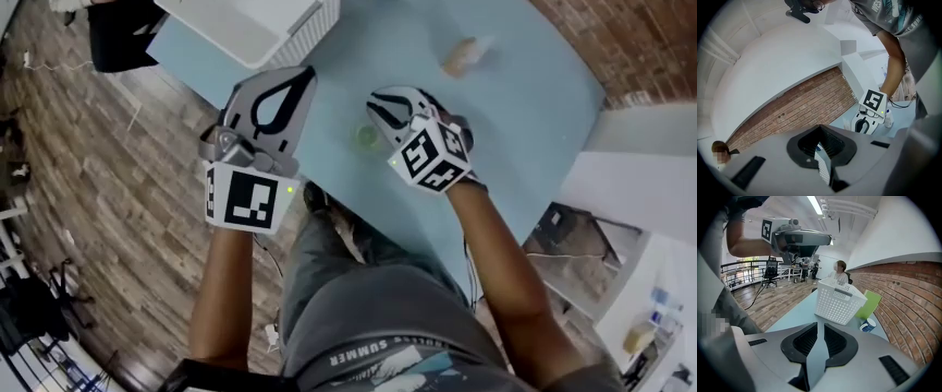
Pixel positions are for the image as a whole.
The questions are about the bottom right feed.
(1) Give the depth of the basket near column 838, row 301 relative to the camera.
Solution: 27.4 centimetres
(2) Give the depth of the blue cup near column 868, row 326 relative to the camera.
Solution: 25.9 centimetres
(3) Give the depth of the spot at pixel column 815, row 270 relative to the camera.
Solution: 438.8 centimetres
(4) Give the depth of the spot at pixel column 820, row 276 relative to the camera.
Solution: 455.1 centimetres
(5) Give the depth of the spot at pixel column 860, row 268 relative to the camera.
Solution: 147.1 centimetres
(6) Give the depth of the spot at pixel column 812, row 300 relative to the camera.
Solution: 50.5 centimetres
